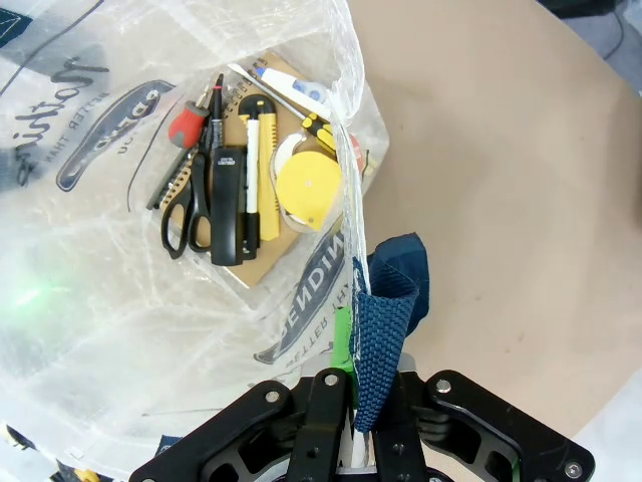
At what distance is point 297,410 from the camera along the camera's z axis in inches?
3.79

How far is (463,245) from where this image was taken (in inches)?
13.89

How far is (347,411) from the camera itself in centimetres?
9.3

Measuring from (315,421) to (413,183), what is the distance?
29.4 cm

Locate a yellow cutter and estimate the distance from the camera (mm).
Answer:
(268,179), 301 mm

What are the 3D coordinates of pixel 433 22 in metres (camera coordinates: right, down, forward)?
(0.108, -0.226, 0.308)

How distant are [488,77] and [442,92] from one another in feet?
0.17

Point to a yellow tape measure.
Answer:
(310,189)

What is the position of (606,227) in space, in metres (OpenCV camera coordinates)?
(0.319, -0.022, 0.329)

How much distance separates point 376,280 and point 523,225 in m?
0.29

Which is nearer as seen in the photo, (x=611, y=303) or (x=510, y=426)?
(x=510, y=426)

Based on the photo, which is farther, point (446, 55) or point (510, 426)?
point (446, 55)

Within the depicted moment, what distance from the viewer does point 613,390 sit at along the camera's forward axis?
36.5 centimetres

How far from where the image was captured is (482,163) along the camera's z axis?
0.33m

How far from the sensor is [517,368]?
372 millimetres

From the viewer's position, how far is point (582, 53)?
290mm

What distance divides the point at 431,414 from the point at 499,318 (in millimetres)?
317

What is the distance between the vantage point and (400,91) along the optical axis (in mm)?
328
